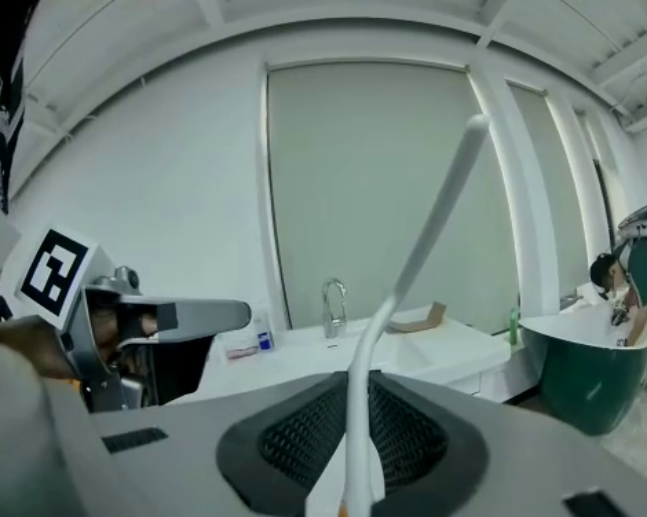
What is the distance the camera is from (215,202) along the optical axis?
3.143ft

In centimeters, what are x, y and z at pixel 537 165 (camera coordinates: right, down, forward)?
(135.9, -63.7, 86.1)

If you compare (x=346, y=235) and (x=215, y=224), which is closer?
(x=215, y=224)

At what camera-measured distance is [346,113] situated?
1132 mm

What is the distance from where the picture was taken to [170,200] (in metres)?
0.967

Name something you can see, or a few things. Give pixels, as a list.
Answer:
- squeegee (421, 242)

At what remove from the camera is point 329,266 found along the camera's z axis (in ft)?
3.688

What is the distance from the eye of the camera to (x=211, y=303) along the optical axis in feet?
0.542

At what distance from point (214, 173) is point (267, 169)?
0.971 feet

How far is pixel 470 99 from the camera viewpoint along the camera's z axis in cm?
107.5

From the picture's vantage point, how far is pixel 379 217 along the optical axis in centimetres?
111.6

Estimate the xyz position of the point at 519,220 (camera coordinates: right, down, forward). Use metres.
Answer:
(1.254, -0.262, 0.980)

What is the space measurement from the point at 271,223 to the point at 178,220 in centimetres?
47.8

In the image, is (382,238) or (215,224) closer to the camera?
(215,224)

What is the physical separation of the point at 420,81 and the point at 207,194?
1539 millimetres

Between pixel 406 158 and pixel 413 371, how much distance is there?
3.754ft

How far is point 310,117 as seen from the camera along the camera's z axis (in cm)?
114.3
